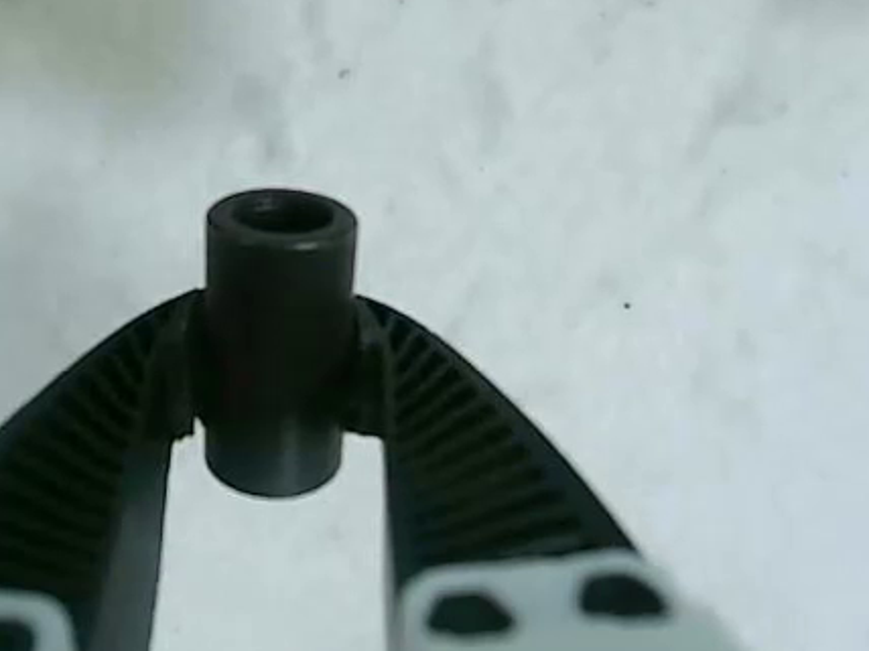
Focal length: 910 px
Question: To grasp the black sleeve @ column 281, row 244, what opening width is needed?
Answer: Roughly 20 mm

